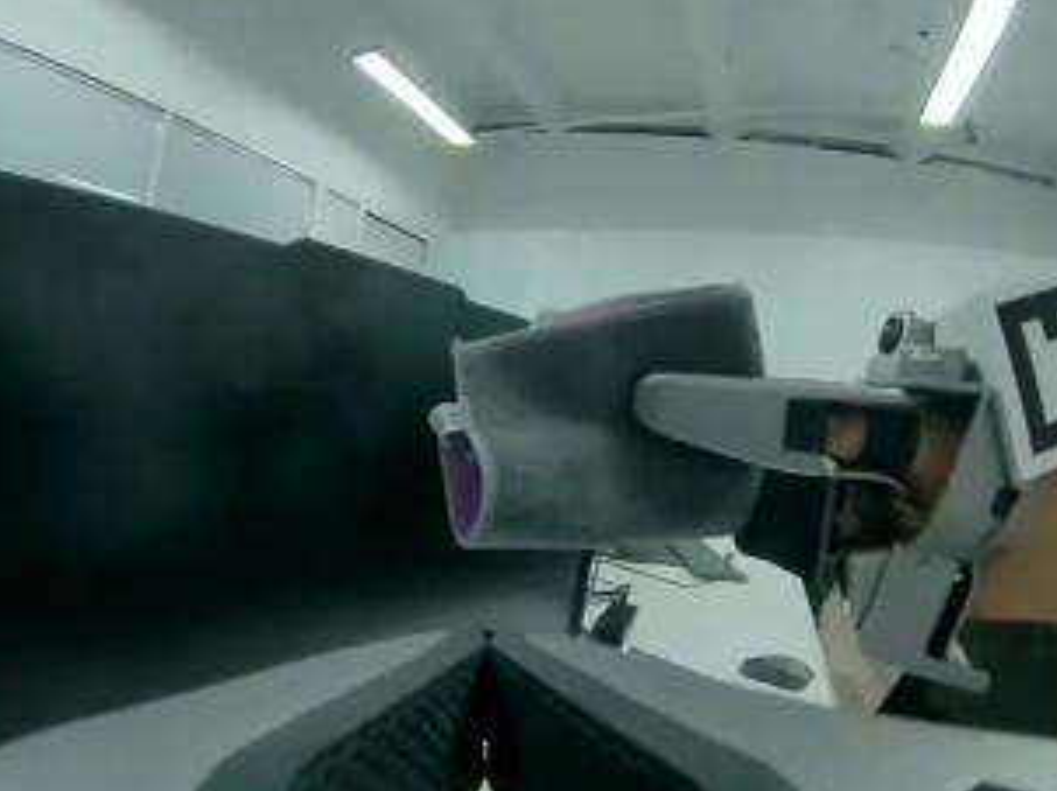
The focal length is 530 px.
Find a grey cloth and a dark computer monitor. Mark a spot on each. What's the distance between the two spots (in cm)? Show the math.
Grey cloth: at (551, 460), depth ≈ 20.1 cm
Dark computer monitor: at (75, 453), depth ≈ 17.5 cm
Offset across the image ≈ 18.5 cm
Depth offset = 20.1 - 17.5 = 2.6 cm
Distance = sqrt(offset across the image^2 + depth offset^2) = sqrt(18.5^2 + 2.6^2) = 18.7 cm
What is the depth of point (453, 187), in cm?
496.1
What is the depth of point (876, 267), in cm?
338.0
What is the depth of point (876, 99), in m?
3.046
